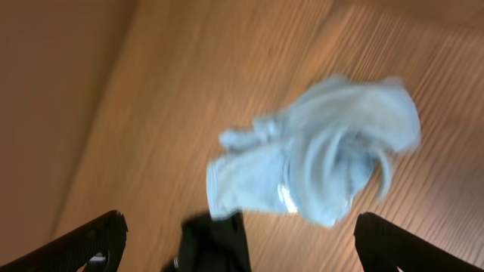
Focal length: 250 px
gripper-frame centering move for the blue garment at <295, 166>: right 78 mm; down 118 mm
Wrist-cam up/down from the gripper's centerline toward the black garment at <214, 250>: down
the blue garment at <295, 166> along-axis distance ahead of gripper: 232 mm
